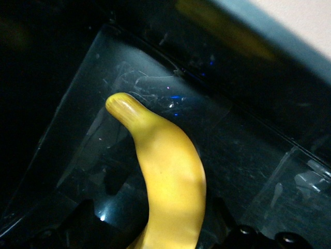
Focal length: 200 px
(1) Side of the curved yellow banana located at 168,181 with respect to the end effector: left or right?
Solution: Right.
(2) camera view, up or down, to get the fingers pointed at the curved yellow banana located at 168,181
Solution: Up.
